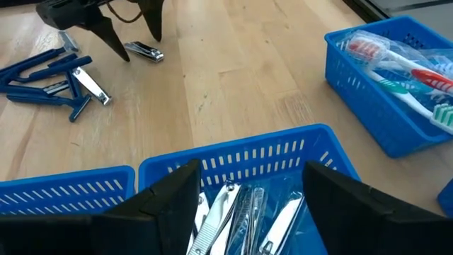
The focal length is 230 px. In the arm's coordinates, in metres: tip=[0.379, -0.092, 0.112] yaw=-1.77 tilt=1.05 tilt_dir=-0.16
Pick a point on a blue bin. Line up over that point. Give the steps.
Blue bin: at (403, 132)
Spot straight below the gripper: (248, 230)
Error right in the picture ≈ 0.136 m
Error up in the picture ≈ 0.067 m
Picture right, in the arm's axes = (cos(yaw), sin(yaw)) = (cos(-1.77), sin(-1.77)) = (-0.198, -0.980)
Picture up, in the arm's axes = (-sin(yaw), cos(yaw)) = (0.980, -0.198)
Move = error right · picture right + error up · picture up = 0.136 · (-0.198, -0.980) + 0.067 · (0.980, -0.198) = (0.039, -0.147) m
Target = tip + move = (0.379, -0.092) + (0.039, -0.147) = (0.418, -0.239) m
Distance to move = √(0.039² + (-0.147)²) = 0.152 m
Lined up to begin with (within 0.02 m)? 0.152 ≥ 0.02, so no
